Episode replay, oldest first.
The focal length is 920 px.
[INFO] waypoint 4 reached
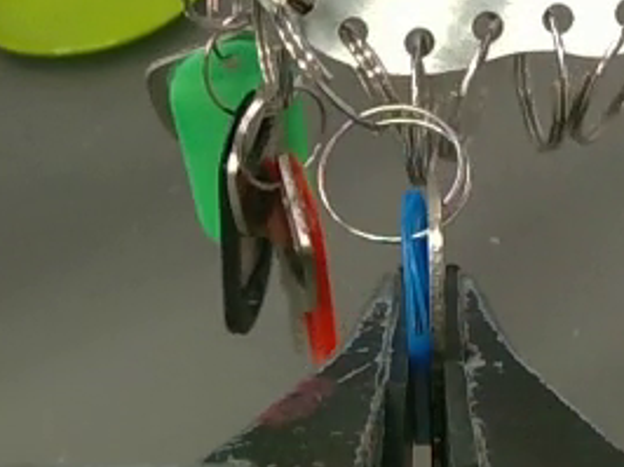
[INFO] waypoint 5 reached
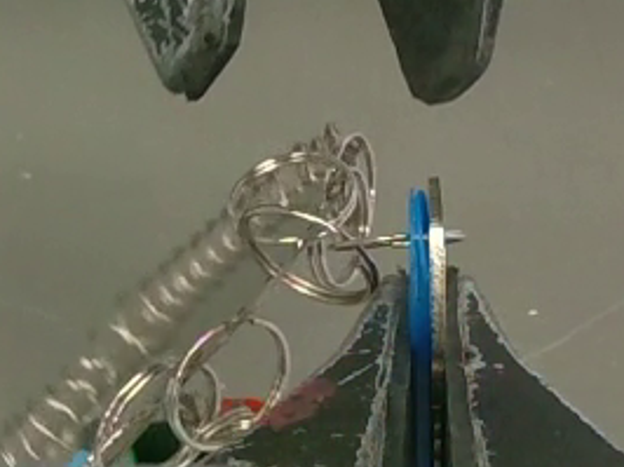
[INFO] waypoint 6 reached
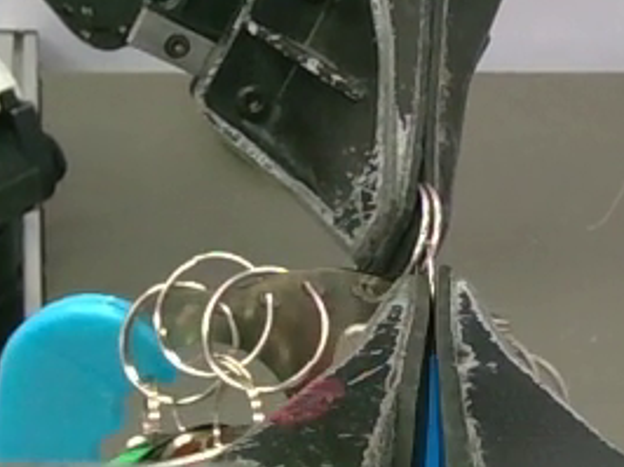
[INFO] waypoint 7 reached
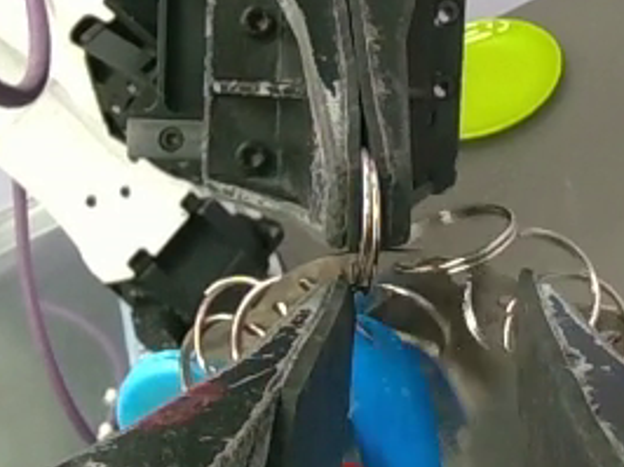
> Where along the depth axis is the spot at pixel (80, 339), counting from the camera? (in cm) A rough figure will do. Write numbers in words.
Seventy-six centimetres
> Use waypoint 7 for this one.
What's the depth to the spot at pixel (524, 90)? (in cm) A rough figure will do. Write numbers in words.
Seventy-four centimetres
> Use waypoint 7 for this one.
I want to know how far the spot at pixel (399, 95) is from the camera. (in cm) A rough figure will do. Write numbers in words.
Fifteen centimetres
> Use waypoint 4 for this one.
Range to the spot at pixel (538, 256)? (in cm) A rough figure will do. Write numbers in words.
Forty-two centimetres
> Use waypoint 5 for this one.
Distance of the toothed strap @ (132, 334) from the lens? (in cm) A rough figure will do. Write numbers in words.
Forty-seven centimetres
